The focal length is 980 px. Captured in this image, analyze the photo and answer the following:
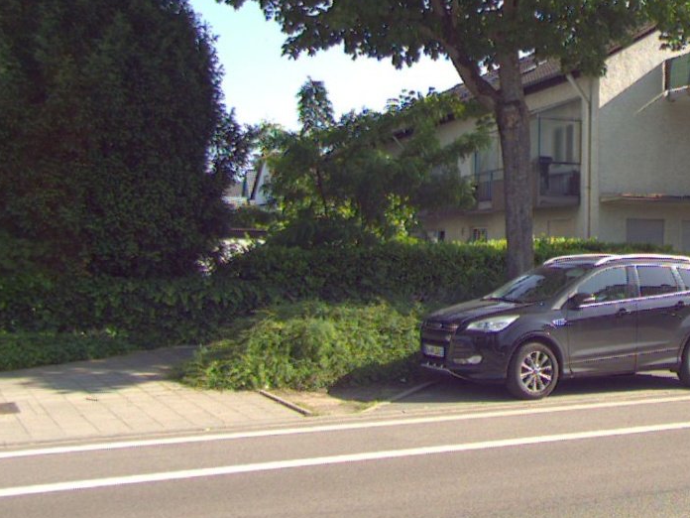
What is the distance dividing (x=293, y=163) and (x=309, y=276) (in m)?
2.84

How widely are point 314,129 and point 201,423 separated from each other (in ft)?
33.4

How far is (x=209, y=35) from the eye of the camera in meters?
17.9

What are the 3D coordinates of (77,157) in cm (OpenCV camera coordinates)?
(-479, -178, 1851)

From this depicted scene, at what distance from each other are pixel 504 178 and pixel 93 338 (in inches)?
259

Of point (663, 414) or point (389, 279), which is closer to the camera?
point (663, 414)

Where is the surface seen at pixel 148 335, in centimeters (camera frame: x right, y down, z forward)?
(-303, 116, 1577)

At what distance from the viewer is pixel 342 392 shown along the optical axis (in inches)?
445

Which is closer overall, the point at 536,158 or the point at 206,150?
the point at 206,150

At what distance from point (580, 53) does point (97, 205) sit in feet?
27.1

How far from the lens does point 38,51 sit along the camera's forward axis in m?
14.6

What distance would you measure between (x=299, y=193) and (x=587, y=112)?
32.6ft

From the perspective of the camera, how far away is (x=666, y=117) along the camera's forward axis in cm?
2619

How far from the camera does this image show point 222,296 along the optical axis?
54.7 feet

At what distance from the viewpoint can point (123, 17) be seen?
15065 mm

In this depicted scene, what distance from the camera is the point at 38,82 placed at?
588 inches

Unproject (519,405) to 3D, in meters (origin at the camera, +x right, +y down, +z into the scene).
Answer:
(1.86, 1.49, 10.21)

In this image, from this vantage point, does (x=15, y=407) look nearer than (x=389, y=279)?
Yes

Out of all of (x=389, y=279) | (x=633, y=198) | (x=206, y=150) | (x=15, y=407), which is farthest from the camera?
(x=633, y=198)

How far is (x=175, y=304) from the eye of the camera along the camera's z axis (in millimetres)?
16404

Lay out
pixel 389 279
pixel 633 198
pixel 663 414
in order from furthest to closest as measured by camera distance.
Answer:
pixel 633 198, pixel 389 279, pixel 663 414

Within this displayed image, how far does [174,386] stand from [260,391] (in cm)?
105

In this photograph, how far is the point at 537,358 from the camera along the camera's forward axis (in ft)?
37.9
